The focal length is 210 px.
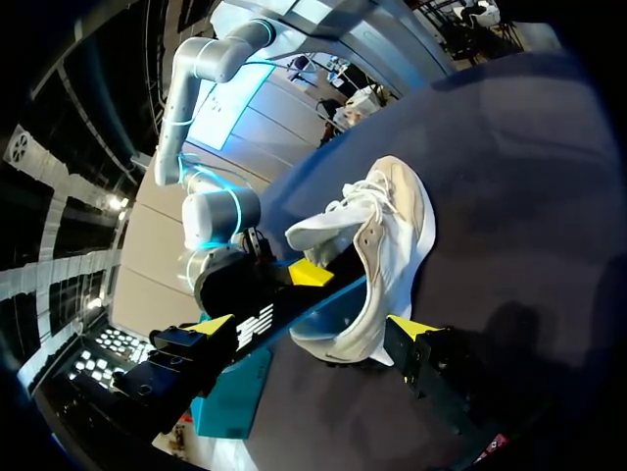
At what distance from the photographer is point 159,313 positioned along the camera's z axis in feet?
6.203

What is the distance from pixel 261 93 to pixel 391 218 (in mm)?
2752

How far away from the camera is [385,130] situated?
0.393 meters

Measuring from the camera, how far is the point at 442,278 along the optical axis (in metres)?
0.199

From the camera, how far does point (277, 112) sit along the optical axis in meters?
2.272

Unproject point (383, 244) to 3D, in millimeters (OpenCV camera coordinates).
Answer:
(69, 4, 191)

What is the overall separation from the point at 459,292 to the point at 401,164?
176 mm

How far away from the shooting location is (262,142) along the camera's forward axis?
7.305 feet

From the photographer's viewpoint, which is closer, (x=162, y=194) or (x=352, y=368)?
(x=352, y=368)

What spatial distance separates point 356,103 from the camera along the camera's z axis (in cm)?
190.5

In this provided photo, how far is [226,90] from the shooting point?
4.756ft

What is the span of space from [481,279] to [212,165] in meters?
2.328

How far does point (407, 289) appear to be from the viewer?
209 mm

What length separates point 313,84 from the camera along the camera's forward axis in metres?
2.314

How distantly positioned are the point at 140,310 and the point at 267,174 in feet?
7.514

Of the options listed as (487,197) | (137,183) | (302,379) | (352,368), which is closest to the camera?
(487,197)

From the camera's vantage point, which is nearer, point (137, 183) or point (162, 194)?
point (162, 194)

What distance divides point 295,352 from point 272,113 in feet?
8.723

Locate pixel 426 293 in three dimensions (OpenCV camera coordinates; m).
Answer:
(0.134, 0.062, 0.208)

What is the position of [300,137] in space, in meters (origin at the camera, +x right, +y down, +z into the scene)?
(-0.148, -1.344, 2.480)

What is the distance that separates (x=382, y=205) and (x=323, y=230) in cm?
7.0

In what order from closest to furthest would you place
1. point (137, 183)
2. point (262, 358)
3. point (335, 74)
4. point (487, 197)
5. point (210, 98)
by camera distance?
point (487, 197) → point (262, 358) → point (210, 98) → point (335, 74) → point (137, 183)

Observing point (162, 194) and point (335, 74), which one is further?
point (335, 74)
